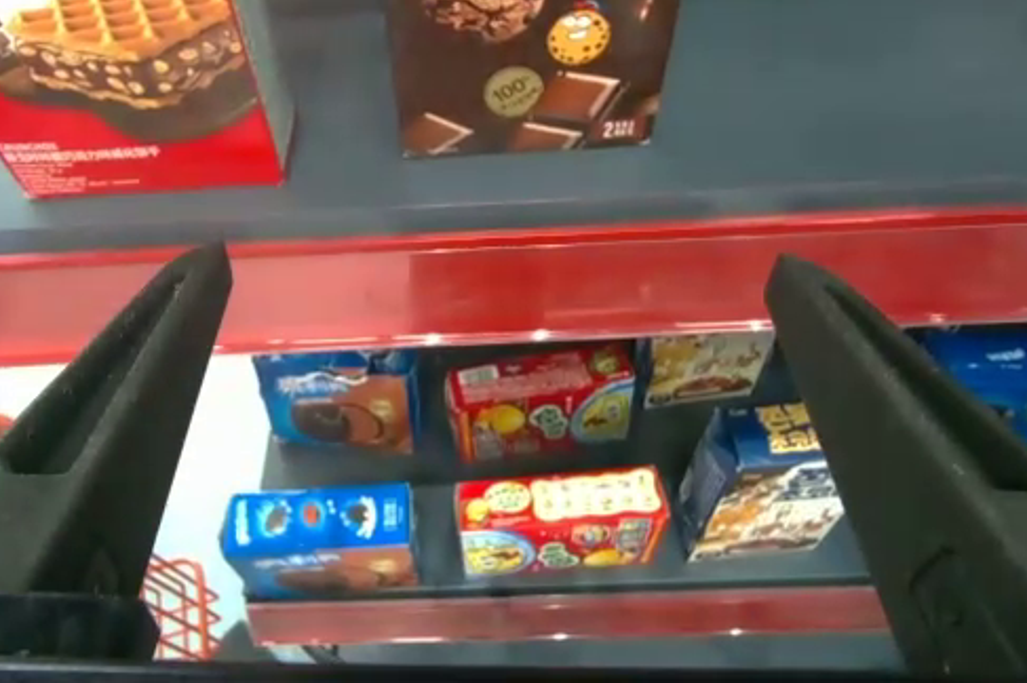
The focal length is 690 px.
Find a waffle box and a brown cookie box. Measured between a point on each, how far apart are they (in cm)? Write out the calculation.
Waffle box: at (106, 51), depth ≈ 20.4 cm
Brown cookie box: at (538, 30), depth ≈ 21.0 cm
Difference across the image ≈ 13.0 cm
Depth difference = 21.0 − 20.4 = 0.6 cm
Total distance = √(difference across the image² + depth difference²) = √(13.0² + 0.6²) = 13.0 cm
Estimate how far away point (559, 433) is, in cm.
59.4
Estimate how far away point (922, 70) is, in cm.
26.4
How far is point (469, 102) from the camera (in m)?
0.229
